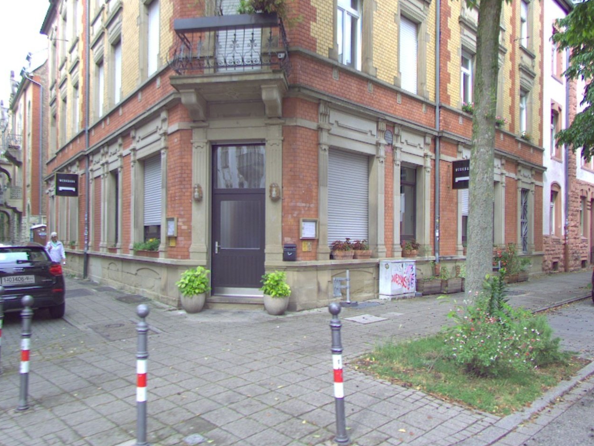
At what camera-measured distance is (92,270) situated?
1531 cm

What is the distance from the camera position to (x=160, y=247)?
1024 cm

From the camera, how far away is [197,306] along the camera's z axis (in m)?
9.02

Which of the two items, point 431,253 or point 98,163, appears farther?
point 98,163

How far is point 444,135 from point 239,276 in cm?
741

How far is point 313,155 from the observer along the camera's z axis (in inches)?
385

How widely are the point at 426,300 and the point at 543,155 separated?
40.8 ft

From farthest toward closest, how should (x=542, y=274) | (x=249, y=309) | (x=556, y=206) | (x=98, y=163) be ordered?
(x=556, y=206) → (x=542, y=274) → (x=98, y=163) → (x=249, y=309)

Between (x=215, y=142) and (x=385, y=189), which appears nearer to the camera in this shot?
(x=215, y=142)

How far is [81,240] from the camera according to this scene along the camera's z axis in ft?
53.1

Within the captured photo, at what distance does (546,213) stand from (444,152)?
9.34m

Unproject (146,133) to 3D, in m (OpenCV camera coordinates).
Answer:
(-3.69, -2.11, 11.23)

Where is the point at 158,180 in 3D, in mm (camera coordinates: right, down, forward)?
(-3318, -990, 10981)

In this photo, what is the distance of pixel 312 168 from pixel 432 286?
4.97 m

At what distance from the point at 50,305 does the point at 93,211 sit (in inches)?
283

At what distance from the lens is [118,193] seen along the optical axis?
42.4 ft

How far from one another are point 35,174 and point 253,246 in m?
24.1

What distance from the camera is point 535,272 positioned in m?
19.3

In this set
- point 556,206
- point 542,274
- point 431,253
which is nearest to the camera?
point 431,253

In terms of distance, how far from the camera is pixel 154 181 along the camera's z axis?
11.4m

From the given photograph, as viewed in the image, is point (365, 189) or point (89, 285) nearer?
point (365, 189)

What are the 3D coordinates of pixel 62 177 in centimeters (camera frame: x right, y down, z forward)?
(-825, -154, 1585)

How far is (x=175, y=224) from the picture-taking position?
9638 mm
